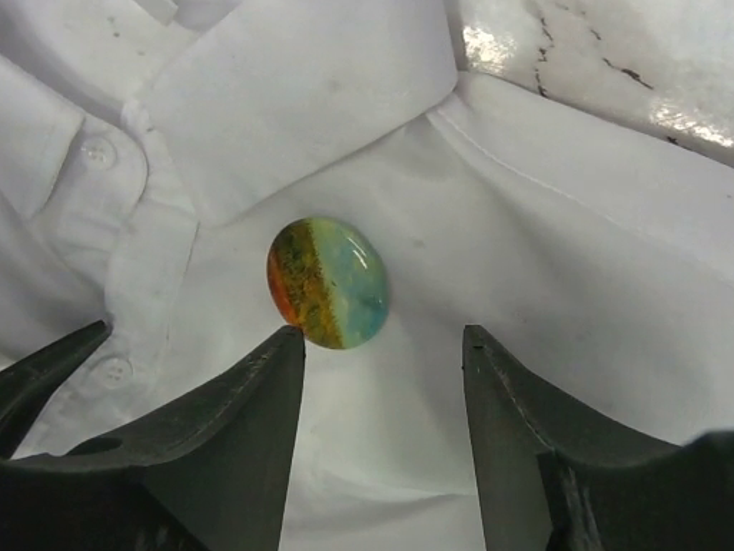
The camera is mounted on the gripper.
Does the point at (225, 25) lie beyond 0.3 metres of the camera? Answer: No
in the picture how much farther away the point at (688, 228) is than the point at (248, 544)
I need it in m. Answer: 0.034 metres
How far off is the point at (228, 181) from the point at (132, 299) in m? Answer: 0.063 metres
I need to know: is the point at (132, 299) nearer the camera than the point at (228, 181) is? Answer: No
